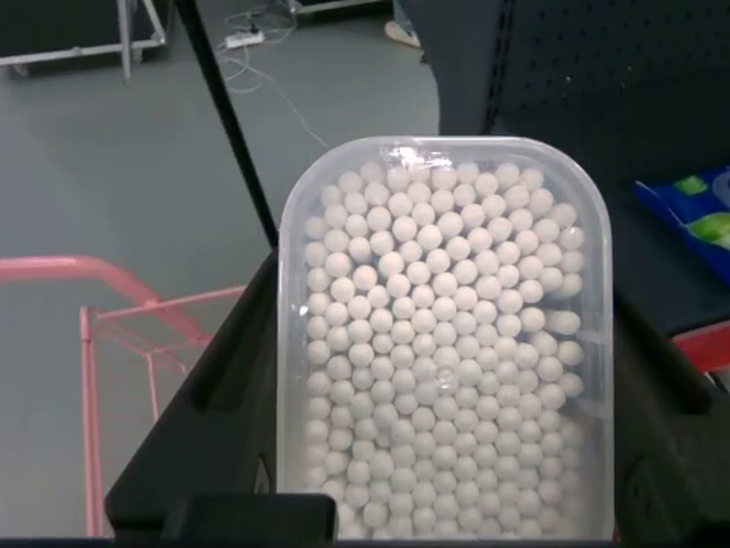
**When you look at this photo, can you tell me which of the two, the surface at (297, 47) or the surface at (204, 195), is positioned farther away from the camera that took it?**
the surface at (297, 47)

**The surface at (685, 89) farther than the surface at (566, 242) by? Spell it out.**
forty-seven centimetres

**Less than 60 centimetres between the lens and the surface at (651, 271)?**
yep

